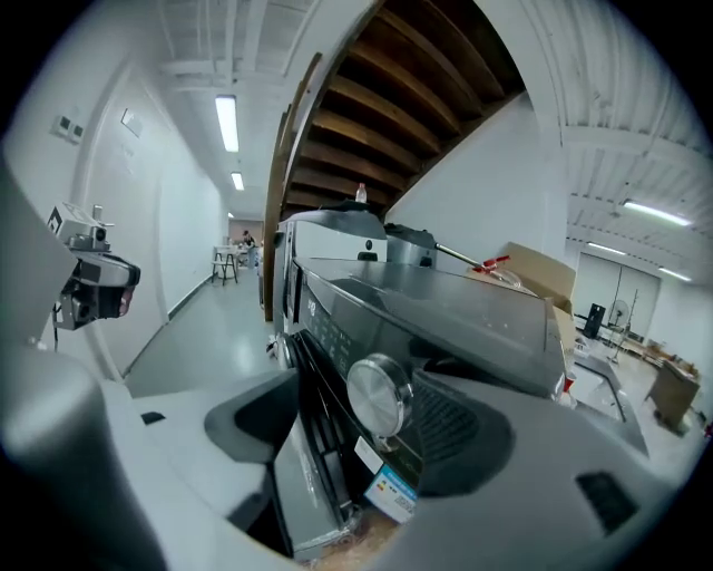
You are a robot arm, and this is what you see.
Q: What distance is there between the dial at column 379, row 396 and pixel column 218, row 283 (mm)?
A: ~3910 mm
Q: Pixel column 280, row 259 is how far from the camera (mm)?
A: ~988 mm
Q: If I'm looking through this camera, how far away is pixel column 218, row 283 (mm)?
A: ~2852 mm
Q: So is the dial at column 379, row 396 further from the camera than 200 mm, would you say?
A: no
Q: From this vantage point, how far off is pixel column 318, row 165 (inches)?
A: ~49.1 in
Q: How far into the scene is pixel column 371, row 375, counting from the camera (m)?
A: ~0.119 m
